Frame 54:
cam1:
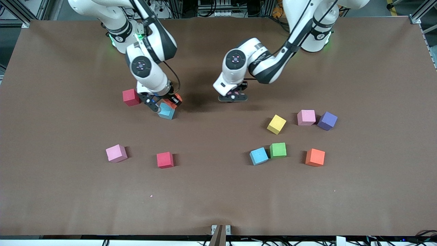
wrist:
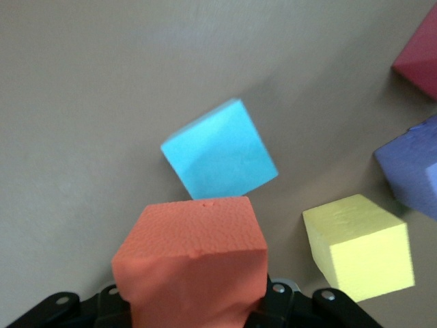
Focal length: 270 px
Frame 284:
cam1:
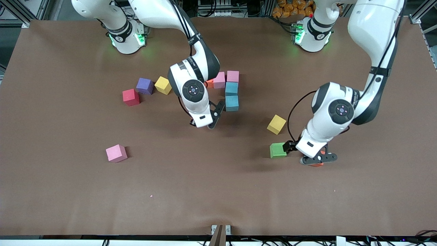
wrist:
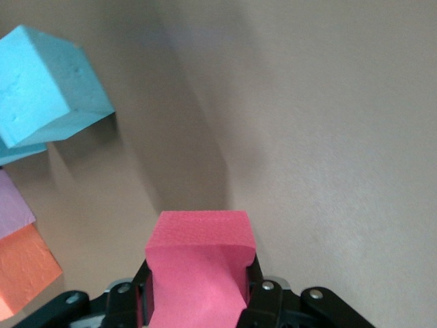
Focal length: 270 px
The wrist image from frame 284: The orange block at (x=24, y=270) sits 24 cm from the camera.
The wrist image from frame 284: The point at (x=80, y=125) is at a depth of 22 cm.
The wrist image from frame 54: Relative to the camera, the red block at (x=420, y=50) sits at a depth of 20 cm.
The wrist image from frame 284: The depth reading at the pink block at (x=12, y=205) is 25 cm.
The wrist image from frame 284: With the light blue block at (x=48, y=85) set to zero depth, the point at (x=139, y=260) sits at 9 cm.
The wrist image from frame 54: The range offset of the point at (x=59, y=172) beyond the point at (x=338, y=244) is 4 cm.
